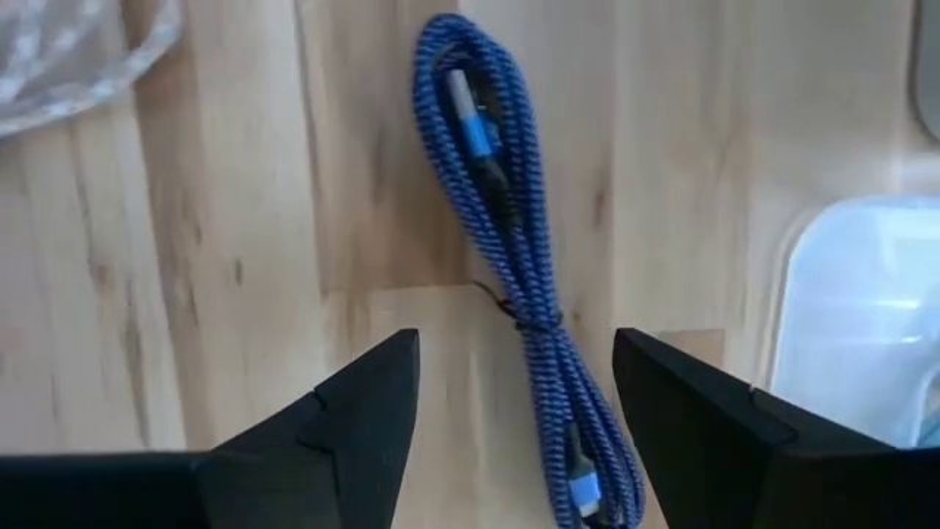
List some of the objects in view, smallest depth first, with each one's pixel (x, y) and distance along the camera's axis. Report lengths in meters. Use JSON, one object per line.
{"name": "clear plastic bag", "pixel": [49, 71], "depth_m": 0.125}
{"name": "blue braided cable", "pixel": [564, 396], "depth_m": 0.142}
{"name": "clear plastic container", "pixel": [858, 344], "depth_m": 0.161}

